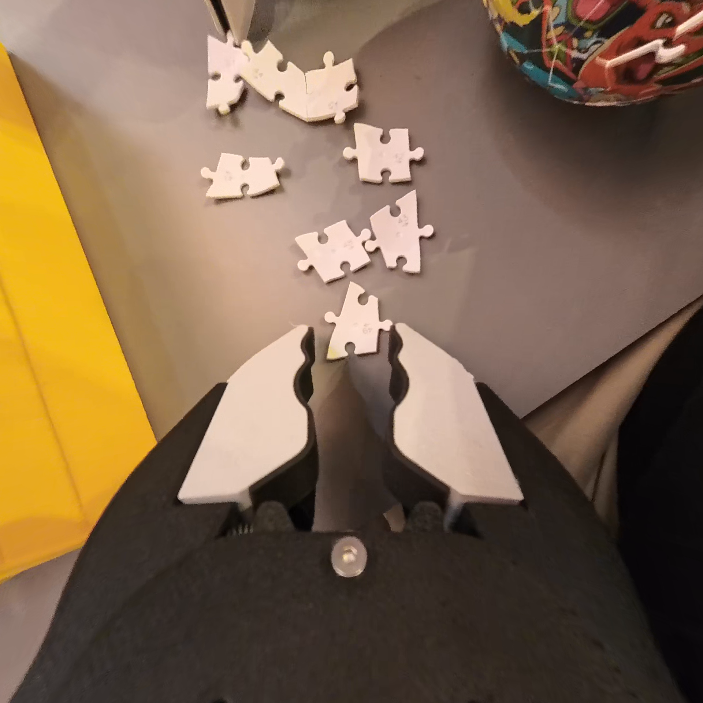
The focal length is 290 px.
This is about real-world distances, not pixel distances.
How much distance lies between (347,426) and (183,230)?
0.460 ft

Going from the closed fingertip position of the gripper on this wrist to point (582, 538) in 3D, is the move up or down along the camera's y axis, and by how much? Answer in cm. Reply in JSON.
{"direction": "down", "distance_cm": 4.5}

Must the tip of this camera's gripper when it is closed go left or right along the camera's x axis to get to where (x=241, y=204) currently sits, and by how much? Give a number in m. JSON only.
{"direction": "left", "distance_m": 0.060}

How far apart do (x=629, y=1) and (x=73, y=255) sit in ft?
0.795

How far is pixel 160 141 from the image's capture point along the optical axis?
16.6 centimetres

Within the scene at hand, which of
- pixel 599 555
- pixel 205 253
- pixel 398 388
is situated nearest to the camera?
pixel 599 555

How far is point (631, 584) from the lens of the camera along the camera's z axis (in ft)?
0.161

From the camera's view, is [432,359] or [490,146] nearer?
[432,359]

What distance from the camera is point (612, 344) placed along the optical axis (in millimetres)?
139

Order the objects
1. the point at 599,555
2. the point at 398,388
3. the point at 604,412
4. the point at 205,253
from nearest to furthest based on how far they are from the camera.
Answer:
the point at 599,555, the point at 398,388, the point at 604,412, the point at 205,253

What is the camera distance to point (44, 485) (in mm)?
103

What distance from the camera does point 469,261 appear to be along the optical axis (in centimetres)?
14.7

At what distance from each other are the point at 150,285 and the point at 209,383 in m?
0.065

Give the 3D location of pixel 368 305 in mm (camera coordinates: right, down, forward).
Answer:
(8, -23, 150)

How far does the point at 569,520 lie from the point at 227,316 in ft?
0.523

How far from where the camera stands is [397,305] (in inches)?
5.93

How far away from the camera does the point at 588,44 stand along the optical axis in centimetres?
9.0

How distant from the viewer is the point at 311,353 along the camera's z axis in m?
0.120

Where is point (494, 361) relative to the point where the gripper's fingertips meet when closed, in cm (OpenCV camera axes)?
(7.0, 1.5, 0.2)

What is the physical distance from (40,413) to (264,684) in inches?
5.18

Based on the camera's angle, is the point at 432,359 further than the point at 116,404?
No

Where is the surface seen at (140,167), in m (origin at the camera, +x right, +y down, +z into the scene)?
(-0.120, -0.105, 0.168)

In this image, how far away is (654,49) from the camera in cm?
8.5

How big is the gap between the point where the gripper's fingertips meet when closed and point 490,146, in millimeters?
114

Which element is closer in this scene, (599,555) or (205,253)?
(599,555)

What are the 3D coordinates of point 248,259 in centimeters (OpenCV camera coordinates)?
(-5.6, -5.0, 16.0)

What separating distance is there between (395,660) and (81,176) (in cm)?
25.4
